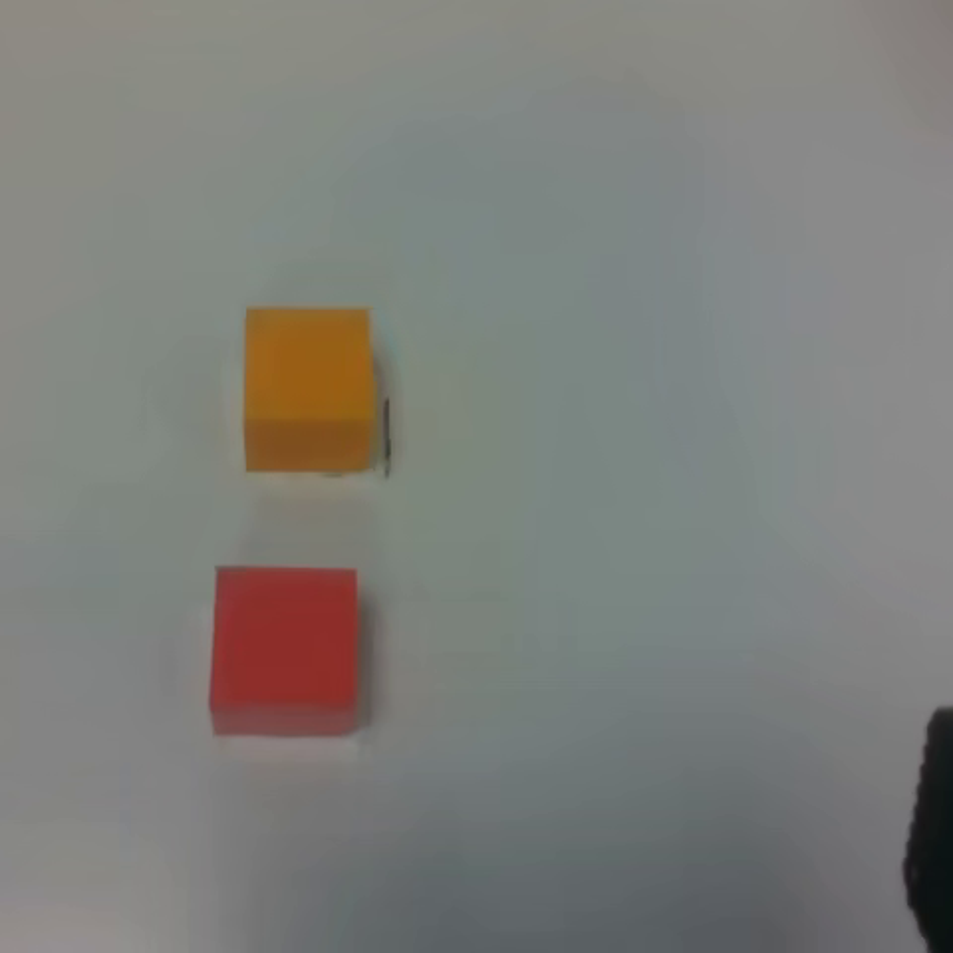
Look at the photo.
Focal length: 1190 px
Query: Please estimate how far the red block at (x=286, y=650) lies ahead of the gripper tips along its pointing axis.
Result: 18.8 cm
Query: Lateral offset direction of the orange block at (x=306, y=388) relative to the TCP: left or right?
Result: Left
Query: how far is the orange block at (x=306, y=388) in front of gripper along the direction its pointing
Result: 24.8 cm
